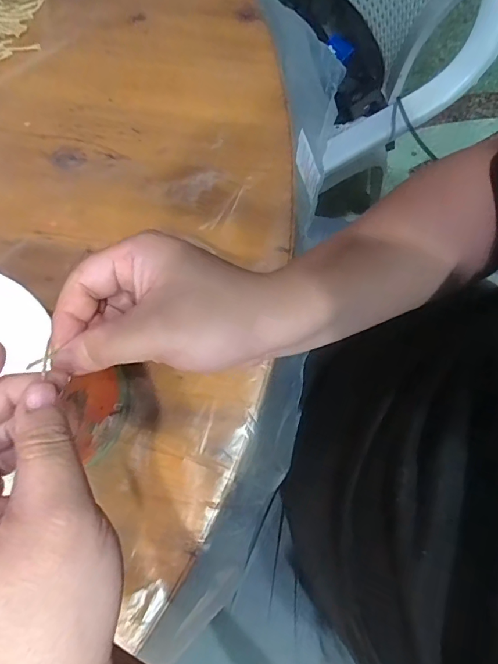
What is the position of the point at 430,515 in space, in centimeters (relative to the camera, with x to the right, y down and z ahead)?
(10.8, 10.7, 24.7)

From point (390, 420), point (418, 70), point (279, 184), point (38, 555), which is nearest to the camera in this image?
point (38, 555)

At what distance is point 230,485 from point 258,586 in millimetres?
224

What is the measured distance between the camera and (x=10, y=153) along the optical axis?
43.8 cm

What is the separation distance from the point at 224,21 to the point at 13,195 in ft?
0.924

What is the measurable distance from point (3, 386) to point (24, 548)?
0.253ft

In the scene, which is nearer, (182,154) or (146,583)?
(146,583)

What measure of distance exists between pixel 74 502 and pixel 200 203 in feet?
0.969

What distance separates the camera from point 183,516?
0.365 m

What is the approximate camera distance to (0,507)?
18.5cm

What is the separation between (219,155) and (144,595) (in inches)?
15.30

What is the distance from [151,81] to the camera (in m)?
0.437

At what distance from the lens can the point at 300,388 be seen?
0.414 metres

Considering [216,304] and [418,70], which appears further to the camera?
[418,70]

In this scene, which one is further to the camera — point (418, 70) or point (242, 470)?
point (418, 70)

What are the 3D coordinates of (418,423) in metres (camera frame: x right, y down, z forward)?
(0.113, 0.060, 0.274)

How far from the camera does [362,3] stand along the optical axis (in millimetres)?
712

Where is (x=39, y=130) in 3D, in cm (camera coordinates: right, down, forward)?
(-20.9, -20.6, 44.0)

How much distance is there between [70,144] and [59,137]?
0.014m

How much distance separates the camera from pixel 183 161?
0.418 m

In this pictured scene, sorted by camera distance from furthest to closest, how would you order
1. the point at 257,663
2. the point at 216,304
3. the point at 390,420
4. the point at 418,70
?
1. the point at 418,70
2. the point at 257,663
3. the point at 390,420
4. the point at 216,304

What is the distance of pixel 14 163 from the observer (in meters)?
0.436

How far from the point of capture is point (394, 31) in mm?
693
